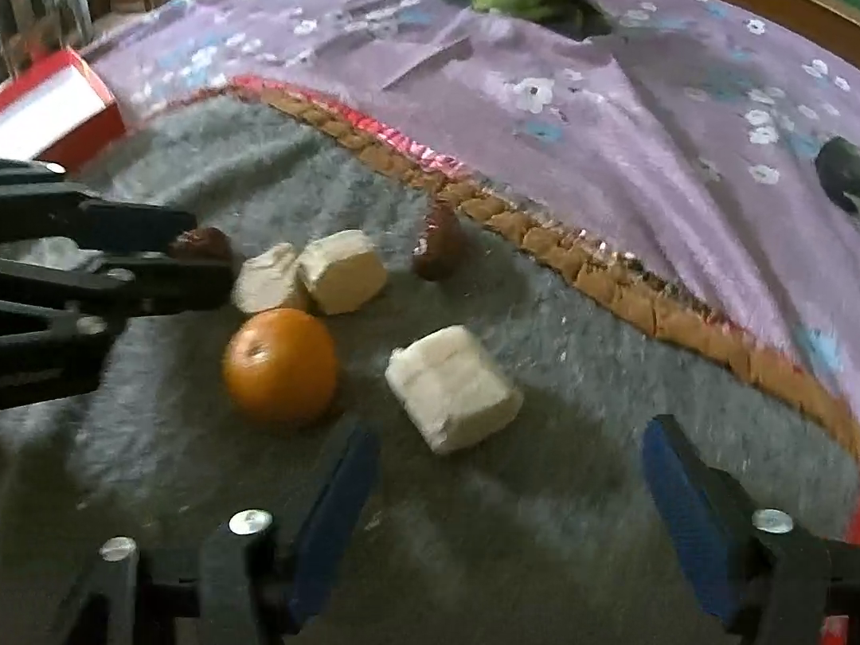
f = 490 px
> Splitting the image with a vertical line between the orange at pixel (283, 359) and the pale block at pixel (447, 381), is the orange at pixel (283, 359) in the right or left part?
left
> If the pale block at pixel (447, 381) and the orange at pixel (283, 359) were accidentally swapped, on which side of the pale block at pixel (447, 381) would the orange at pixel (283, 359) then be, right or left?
right
